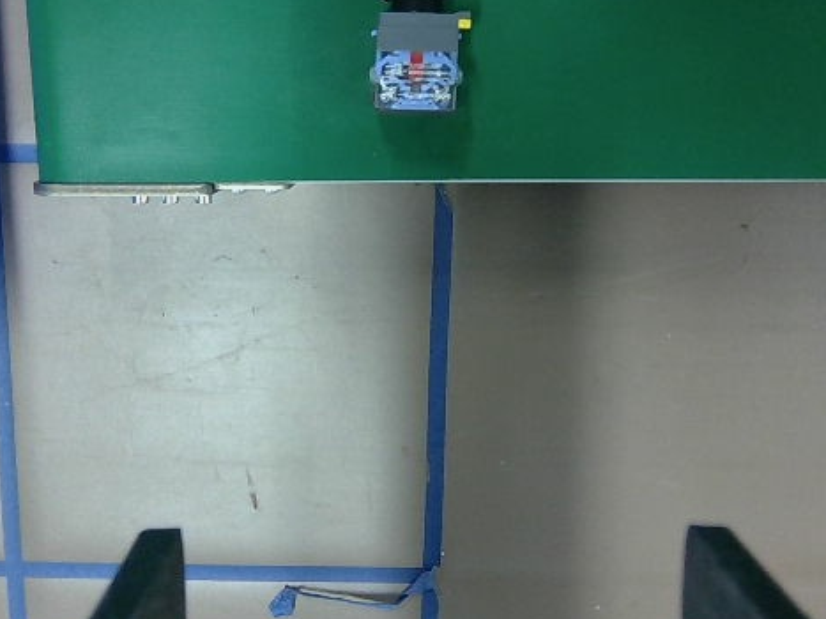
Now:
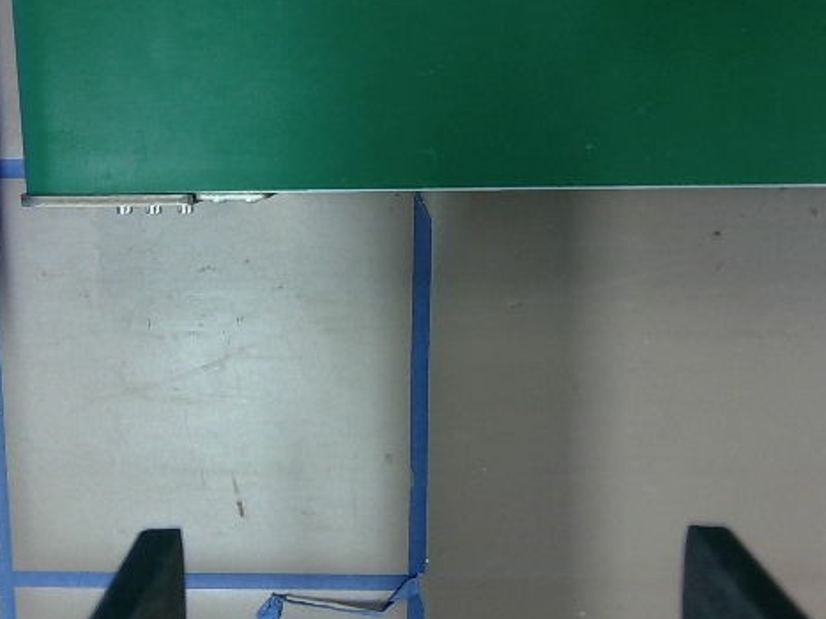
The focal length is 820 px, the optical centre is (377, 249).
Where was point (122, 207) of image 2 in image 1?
[138, 197]
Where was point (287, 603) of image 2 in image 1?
[301, 596]
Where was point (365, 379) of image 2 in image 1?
[381, 371]
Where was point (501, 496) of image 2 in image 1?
[518, 490]
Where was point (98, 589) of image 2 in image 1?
[103, 585]
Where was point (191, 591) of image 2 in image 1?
[203, 585]
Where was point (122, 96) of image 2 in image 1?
[138, 81]
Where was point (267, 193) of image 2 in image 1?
[288, 184]
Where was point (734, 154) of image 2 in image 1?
[770, 147]
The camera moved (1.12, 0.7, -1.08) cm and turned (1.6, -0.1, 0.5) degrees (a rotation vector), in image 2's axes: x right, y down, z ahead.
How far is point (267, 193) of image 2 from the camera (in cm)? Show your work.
Match in image 1: (288, 184)
Lens distortion: small
Corrected for the turn = (288, 184) rotated by (-1.6, 0.1, -0.5) degrees = (289, 208)
Disparity in x = 289 - 267 = 22 px
Pixels from centre = 289 - 377 = -88 px
Depth = (focal length * move right - pixels from centre * move ahead) / disparity = (820 * 1.12 - (-88) * (-1.08)) / 22 = (918.4 - 95.04) / 22 = 823.36 / 22 = 37.4 cm
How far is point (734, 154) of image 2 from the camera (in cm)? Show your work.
Match in image 1: (770, 147)
Lens distortion: small
Corrected for the turn = (770, 147) rotated by (-1.6, 0.1, -0.5) degrees = (770, 167)
Disparity in x = 770 - 734 = 36 px
Pixels from centre = 770 - 377 = 393 px
Depth = (focal length * move right - pixels from centre * move ahead) / disparity = (820 * 1.12 - 393 * (-1.08)) / 36 = (918.4 - (-424.44)) / 36 = 1342.84 / 36 = 37.3 cm
